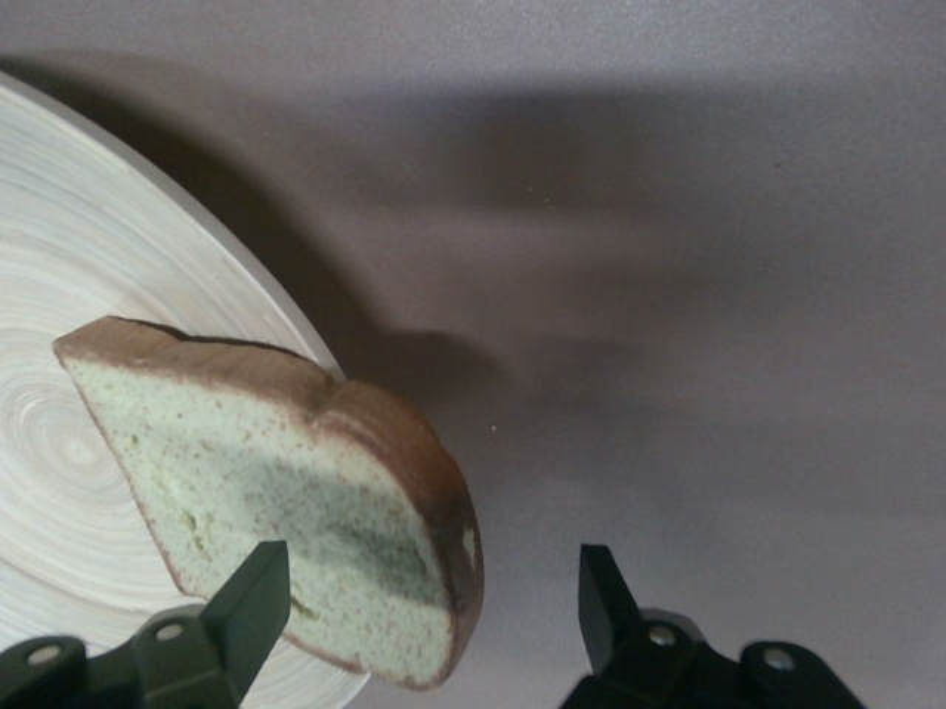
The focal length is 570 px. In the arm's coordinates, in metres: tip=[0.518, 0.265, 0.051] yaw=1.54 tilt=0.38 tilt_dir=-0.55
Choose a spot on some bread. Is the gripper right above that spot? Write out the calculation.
Bread: pixel (241, 446)
Going straight down, the gripper lands at: (439, 564)
Gap right in the image ~ -0.057 m
Gap up in the image ~ 0.033 m
Image right, in the arm's axes = (cos(yaw), sin(yaw)) = (cos(1.54), sin(1.54)) = (0.031, 1.000)
Image up, in the arm's axes = (-sin(yaw), cos(yaw)) = (-1.000, 0.031)
Move = gap right * image right + gap up * image up = -0.057 * (0.031, 1.000) + 0.033 * (-1.000, 0.031) = (-0.035, -0.056) m
Goal = tip + move = (0.518, 0.265) + (-0.035, -0.056) = (0.483, 0.209) m
Distance to move = sqrt((-0.035)**2 + (-0.056)**2) = 0.066 m
Lined up (within 0.02 m)? 0.066 >= 0.02, so no
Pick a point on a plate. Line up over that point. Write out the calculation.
Plate: pixel (104, 237)
Going straight down, the gripper lands at: (439, 564)
Gap right in the image ~ -0.113 m
Gap up in the image ~ 0.084 m
Image right, in the arm's axes = (cos(yaw), sin(yaw)) = (cos(1.54), sin(1.54)) = (0.031, 1.000)
Image up, in the arm's axes = (-sin(yaw), cos(yaw)) = (-1.000, 0.031)
Move = gap right * image right + gap up * image up = -0.113 * (0.031, 1.000) + 0.084 * (-1.000, 0.031) = (-0.088, -0.110) m
Goal = tip + move = (0.518, 0.265) + (-0.088, -0.110) = (0.430, 0.155) m
Distance to move = sqrt((-0.088)**2 + (-0.110)**2) = 0.141 m
Lined up before moving (within 0.02 m)? 0.141 >= 0.02, so no
